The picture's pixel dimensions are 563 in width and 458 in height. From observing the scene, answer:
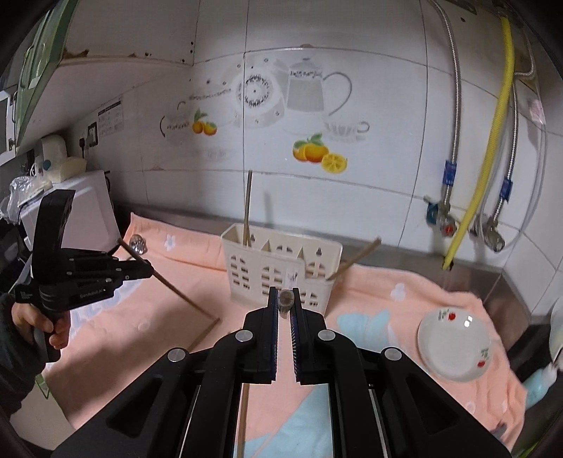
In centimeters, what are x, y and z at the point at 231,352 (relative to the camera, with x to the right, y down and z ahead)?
(-1.6, 3.7, 6.3)

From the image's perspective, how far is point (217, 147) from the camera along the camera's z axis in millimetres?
407

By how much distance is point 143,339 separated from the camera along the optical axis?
0.307 meters

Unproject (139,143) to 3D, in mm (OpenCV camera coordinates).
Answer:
(-384, -261, 455)

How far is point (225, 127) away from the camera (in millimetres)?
381

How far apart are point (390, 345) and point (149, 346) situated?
0.432 meters

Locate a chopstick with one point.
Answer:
(176, 290)

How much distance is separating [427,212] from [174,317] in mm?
524

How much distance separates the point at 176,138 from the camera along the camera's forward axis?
42.1 cm

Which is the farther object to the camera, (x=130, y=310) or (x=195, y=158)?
(x=195, y=158)

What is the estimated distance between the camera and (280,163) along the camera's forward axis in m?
0.390

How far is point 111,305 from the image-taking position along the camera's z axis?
360 millimetres

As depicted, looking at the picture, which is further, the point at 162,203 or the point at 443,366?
the point at 162,203

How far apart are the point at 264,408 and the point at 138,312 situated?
0.312m

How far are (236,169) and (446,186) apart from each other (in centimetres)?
40.0

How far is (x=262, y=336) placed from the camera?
7.5 centimetres

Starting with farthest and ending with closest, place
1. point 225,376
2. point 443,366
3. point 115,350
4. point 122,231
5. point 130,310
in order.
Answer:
point 122,231, point 130,310, point 115,350, point 443,366, point 225,376

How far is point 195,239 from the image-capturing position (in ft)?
1.618
